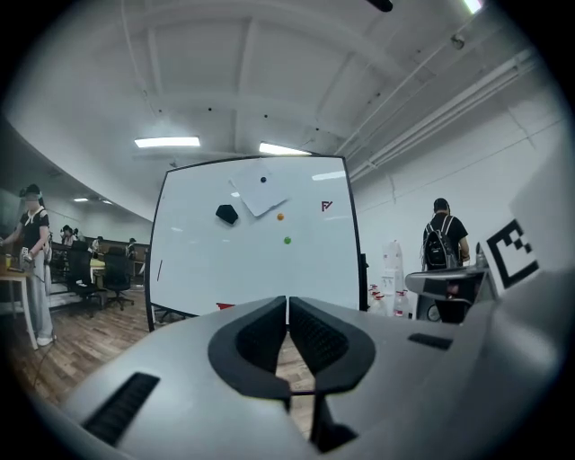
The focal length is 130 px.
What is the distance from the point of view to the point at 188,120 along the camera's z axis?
2029 mm

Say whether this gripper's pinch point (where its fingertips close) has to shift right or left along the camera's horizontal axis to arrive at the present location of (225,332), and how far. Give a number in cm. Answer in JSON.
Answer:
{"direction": "left", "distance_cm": 3.8}

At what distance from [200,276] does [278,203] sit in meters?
0.550

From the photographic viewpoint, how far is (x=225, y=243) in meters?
0.639

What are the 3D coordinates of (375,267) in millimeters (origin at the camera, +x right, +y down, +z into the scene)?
(1836, 785, 2513)

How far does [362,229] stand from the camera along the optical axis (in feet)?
9.999

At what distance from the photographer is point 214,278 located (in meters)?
0.603

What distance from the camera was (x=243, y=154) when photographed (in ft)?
10.433

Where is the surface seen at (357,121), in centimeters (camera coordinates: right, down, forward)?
(148.9, -232.7, 226.4)

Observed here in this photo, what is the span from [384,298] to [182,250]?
2836mm

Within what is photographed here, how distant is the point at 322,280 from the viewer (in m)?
0.592

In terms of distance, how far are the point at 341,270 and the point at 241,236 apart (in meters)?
0.510

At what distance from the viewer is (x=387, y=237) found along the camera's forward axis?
2.358 meters

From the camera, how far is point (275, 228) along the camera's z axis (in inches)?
25.58

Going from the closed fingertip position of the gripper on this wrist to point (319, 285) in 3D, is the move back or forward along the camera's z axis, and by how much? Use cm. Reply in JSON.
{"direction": "forward", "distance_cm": 47.8}

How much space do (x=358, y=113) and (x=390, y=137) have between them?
80.4 cm

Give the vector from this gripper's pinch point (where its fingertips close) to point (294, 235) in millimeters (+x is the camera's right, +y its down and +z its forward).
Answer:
(23, -26, 530)

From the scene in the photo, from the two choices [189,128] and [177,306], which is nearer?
[177,306]

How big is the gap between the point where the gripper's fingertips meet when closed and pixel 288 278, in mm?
516

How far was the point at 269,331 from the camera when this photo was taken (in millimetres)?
79

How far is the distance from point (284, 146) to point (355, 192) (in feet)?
7.543

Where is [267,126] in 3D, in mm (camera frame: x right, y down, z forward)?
(-442, -2262, 2515)

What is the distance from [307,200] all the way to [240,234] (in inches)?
14.90

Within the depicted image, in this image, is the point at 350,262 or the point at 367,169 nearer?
the point at 350,262

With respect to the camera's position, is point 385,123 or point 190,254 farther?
point 385,123

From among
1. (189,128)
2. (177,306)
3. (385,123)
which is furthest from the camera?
(189,128)

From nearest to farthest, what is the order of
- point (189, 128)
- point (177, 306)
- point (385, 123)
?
point (177, 306) < point (385, 123) < point (189, 128)
